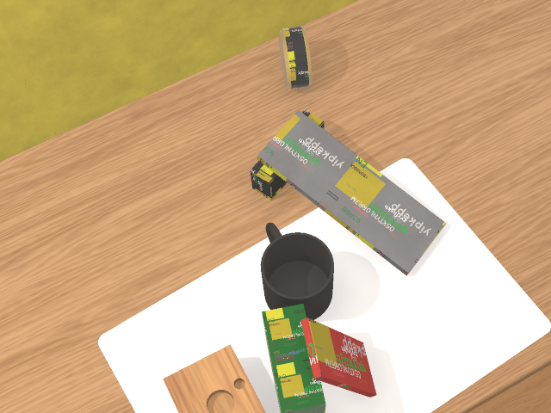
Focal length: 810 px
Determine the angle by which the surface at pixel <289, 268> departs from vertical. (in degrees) 90 deg
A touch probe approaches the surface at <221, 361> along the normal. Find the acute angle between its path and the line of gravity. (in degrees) 0 deg
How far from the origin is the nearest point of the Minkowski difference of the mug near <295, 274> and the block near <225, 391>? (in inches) 2.9 inches
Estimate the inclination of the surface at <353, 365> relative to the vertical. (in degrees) 29 deg
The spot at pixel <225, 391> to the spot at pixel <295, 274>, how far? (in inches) 7.3 inches
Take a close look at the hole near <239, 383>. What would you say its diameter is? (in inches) 0.5 inches
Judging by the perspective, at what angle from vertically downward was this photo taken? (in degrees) 29 deg
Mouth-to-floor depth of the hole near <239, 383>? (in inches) 0.4 inches
